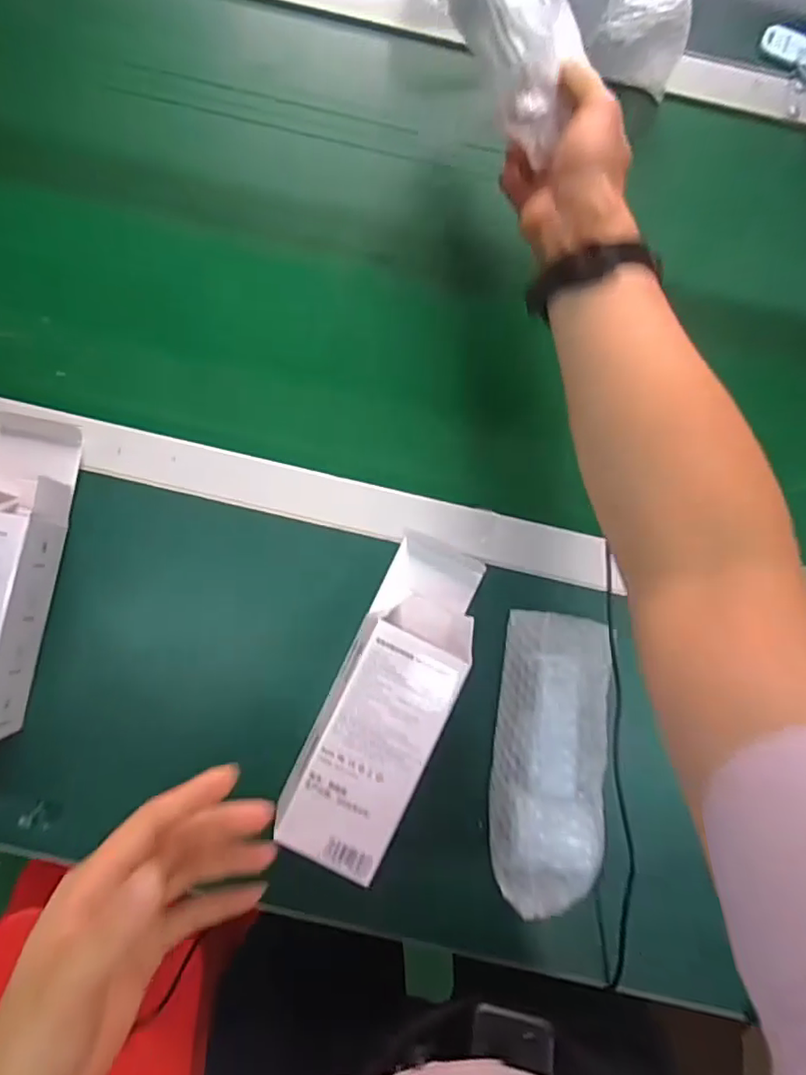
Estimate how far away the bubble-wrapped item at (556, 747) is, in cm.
43.2
